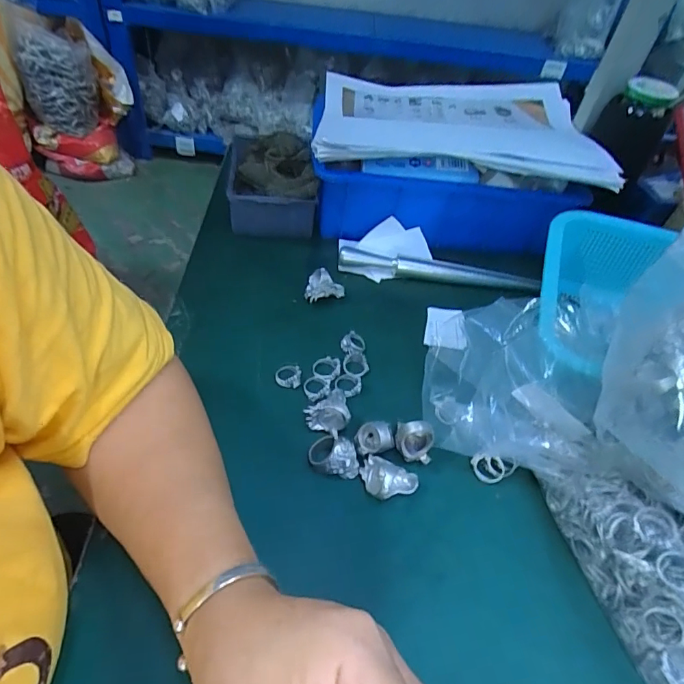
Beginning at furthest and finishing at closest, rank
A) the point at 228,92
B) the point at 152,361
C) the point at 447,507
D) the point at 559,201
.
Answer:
the point at 228,92 > the point at 559,201 > the point at 447,507 > the point at 152,361

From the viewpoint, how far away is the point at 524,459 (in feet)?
1.08

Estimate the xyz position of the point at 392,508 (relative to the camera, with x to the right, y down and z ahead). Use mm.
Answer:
(35, 116, 323)

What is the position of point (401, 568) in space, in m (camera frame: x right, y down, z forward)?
(0.039, 0.147, 0.302)

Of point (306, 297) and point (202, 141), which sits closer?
point (306, 297)

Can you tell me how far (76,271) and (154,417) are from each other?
0.318 feet

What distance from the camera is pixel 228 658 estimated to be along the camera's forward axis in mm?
168

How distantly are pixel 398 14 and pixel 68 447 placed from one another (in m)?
2.14

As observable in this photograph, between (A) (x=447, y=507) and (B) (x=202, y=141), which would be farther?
(B) (x=202, y=141)

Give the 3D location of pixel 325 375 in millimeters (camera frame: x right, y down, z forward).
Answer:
(-14, 28, 388)

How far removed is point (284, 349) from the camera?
412 millimetres

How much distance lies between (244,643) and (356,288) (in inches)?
14.07

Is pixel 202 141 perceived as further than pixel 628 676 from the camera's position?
Yes

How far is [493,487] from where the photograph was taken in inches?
13.58

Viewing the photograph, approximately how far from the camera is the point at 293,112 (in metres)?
2.40

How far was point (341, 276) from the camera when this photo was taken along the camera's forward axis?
491 mm

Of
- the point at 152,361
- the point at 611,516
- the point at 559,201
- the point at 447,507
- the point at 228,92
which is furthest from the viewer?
the point at 228,92

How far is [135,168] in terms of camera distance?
7.250 feet

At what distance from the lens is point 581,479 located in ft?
1.01

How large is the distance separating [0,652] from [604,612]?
1.063ft

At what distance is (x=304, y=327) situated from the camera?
43.1 cm

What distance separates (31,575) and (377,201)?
42.1cm

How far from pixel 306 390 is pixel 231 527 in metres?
0.16
